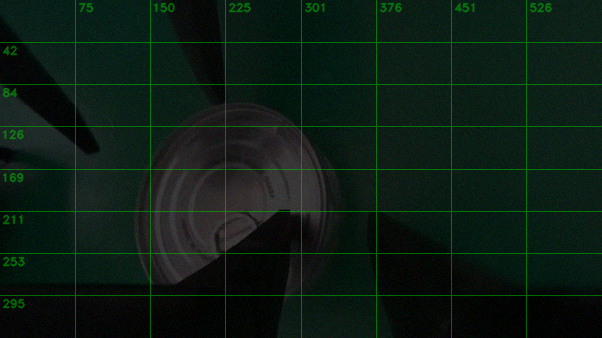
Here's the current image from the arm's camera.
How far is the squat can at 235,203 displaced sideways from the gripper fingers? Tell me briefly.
Approximately 3.7 centimeters to the left.
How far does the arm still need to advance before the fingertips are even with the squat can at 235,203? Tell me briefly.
Close to 1.0 centimeters.
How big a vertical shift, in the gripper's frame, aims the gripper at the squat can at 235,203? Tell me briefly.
Jog 0.4 centimeters up.
